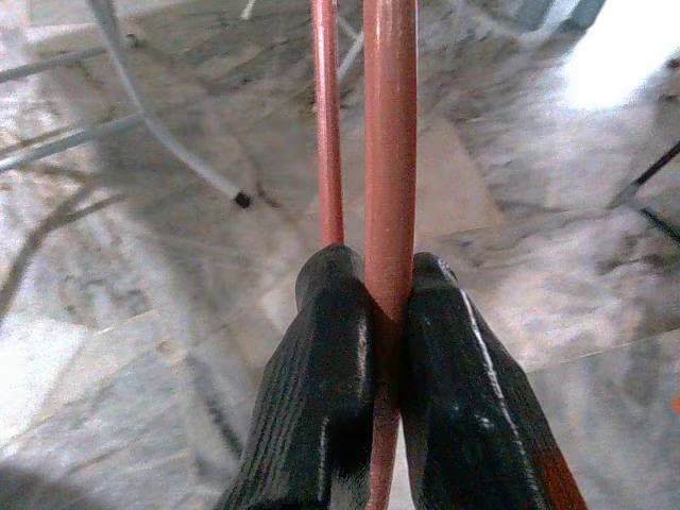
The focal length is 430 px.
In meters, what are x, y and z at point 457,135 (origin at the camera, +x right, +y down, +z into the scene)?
(0.289, -0.284, 1.046)

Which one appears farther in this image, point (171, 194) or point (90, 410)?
point (171, 194)

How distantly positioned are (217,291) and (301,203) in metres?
0.247

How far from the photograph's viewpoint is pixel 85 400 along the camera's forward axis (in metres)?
0.667

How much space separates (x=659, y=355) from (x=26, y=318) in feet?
3.730

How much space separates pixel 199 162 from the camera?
82.9 cm

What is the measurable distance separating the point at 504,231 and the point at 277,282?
19.15 inches

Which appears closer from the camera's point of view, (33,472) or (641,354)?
(33,472)

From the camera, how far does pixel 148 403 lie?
0.674m

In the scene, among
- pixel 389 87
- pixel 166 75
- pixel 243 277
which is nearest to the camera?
pixel 389 87

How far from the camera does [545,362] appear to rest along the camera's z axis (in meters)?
0.792

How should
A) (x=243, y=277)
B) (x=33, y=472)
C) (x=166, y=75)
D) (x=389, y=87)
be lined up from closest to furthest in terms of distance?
(x=389, y=87), (x=33, y=472), (x=243, y=277), (x=166, y=75)

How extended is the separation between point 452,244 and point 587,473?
0.453m

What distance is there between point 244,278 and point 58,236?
1.148 feet

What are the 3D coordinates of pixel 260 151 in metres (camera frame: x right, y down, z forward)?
(-0.167, -0.220, 0.938)

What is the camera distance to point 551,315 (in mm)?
836

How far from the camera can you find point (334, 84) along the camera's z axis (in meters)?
0.129

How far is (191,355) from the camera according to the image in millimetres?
718

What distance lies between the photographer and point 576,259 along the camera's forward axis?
0.903 m

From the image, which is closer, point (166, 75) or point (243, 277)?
point (243, 277)

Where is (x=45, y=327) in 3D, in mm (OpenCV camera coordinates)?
(-480, 122, 713)

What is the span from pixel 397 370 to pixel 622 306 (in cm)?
97.1

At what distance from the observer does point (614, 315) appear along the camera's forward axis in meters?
0.853
